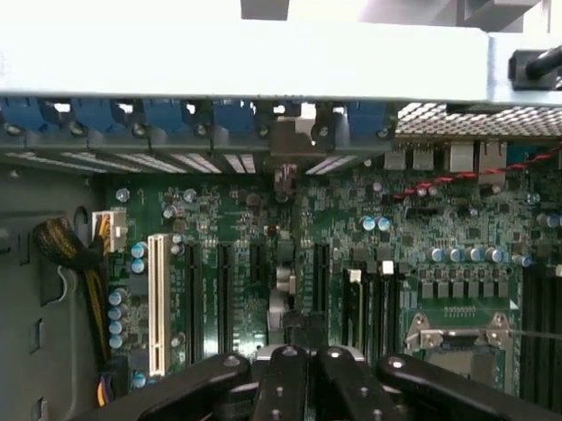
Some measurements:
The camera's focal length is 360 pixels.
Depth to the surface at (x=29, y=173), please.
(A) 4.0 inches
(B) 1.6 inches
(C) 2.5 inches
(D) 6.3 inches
D
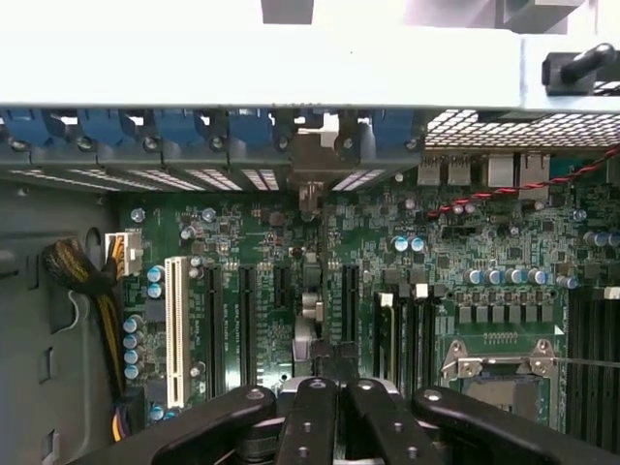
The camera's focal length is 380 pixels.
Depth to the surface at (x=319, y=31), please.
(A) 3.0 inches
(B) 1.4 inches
A
